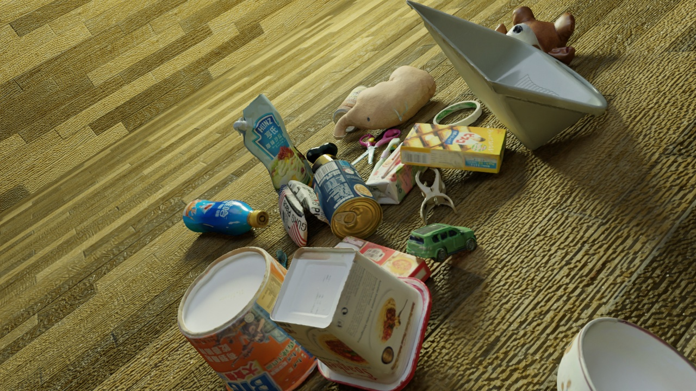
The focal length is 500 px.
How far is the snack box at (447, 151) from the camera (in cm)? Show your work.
Edges: (402, 141), (503, 151)
Physical span ≈ 14.8 cm
Span in pixels = sqrt((503 - 402)^2 + (151 - 141)^2) = 101 px
Distance = focal length * physical span / span in pixels = 500 * 14.8 / 101 = 73.3 cm
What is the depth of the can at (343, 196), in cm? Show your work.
Edges: (323, 154), (365, 238)
Physical span ≈ 13.7 cm
Span in pixels = sqrt((365 - 323)^2 + (238 - 154)^2) = 94 px
Distance = focal length * physical span / span in pixels = 500 * 13.7 / 94 = 72.9 cm
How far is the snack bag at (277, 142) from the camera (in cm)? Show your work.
Edges: (255, 98), (309, 185)
Physical span ≈ 18.2 cm
Span in pixels = sqrt((309 - 255)^2 + (185 - 98)^2) = 102 px
Distance = focal length * physical span / span in pixels = 500 * 18.2 / 102 = 89.2 cm
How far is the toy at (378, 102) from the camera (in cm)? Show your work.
Edges: (333, 135), (432, 77)
Physical span ≈ 23.0 cm
Span in pixels = sqrt((432 - 333)^2 + (135 - 77)^2) = 115 px
Distance = focal length * physical span / span in pixels = 500 * 23.0 / 115 = 100.0 cm
